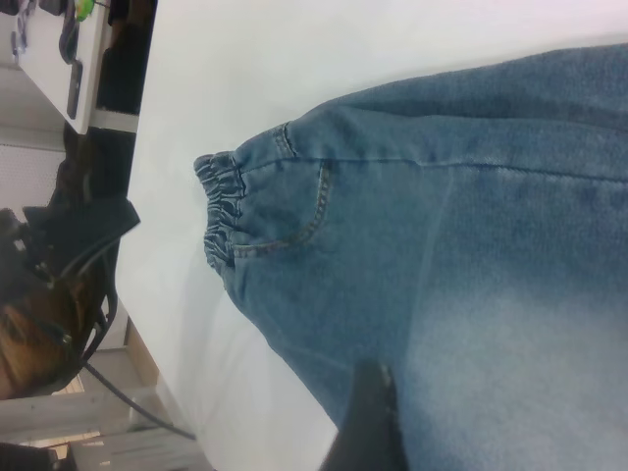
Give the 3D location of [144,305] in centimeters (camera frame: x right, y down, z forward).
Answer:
(-20.1, 7.9, 73.6)

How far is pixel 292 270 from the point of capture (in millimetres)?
425

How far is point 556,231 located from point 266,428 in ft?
1.031

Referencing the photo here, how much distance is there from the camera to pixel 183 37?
0.652 m

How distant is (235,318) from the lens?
0.543 meters

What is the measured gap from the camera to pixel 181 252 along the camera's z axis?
0.648 m

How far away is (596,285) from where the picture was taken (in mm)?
256

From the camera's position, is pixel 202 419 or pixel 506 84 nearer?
pixel 506 84

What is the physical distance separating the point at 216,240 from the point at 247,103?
0.126 metres

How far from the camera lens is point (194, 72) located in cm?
62.6

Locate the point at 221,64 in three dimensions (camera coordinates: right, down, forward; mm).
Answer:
(-84, -170, 576)

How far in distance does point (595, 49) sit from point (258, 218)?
10.55 inches

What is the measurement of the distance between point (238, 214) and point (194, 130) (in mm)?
172

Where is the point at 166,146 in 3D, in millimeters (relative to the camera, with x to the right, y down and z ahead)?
(-163, -108, 686)

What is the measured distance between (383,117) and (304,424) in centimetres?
23.6

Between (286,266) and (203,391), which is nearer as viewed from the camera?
(286,266)

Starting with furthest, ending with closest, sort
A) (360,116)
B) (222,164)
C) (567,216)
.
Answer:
(222,164)
(360,116)
(567,216)

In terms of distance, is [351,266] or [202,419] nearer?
[351,266]

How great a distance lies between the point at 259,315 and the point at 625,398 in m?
0.263

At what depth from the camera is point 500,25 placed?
31.0 centimetres

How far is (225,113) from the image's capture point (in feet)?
1.854

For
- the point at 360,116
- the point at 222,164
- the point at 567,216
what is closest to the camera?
the point at 567,216

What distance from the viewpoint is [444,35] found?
0.342 meters
